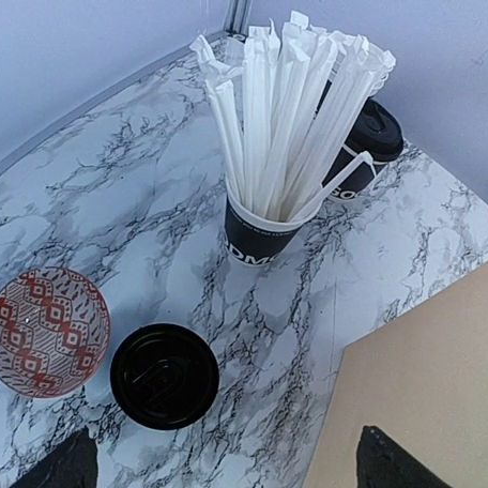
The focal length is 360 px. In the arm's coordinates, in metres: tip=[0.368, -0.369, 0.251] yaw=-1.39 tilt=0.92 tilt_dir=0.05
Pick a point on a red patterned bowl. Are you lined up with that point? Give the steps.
Red patterned bowl: at (46, 331)
Spot straight below the gripper: (186, 441)
Gap right in the image ≈ -0.140 m
Gap up in the image ≈ 0.095 m
Image right, in the arm's axes = (cos(yaw), sin(yaw)) = (cos(-1.39), sin(-1.39)) = (0.180, -0.984)
Image up, in the arm's axes = (-sin(yaw), cos(yaw)) = (0.984, 0.180)
Move = gap right × image right + gap up × image up = -0.140 × (0.180, -0.984) + 0.095 × (0.984, 0.180) = (0.068, 0.155) m
Goal = tip + move = (0.368, -0.369) + (0.068, 0.155) = (0.436, -0.214) m
Distance to move = √(0.068² + 0.155²) = 0.169 m
Lined up (within 0.02 m)? 0.169 ≥ 0.02, so no
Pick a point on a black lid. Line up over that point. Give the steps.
Black lid: at (165, 369)
Spot straight below the gripper: (186, 441)
Gap right in the image ≈ -0.020 m
Gap up in the image ≈ 0.062 m
Image right, in the arm's axes = (cos(yaw), sin(yaw)) = (cos(-1.39), sin(-1.39)) = (0.180, -0.984)
Image up, in the arm's axes = (-sin(yaw), cos(yaw)) = (0.984, 0.180)
Move = gap right × image right + gap up × image up = -0.020 × (0.180, -0.984) + 0.062 × (0.984, 0.180) = (0.057, 0.031) m
Goal = tip + move = (0.368, -0.369) + (0.057, 0.031) = (0.425, -0.338) m
Distance to move = √(0.057² + 0.031²) = 0.065 m
Lined up already (within 0.02 m)? 0.065 ≥ 0.02, so no
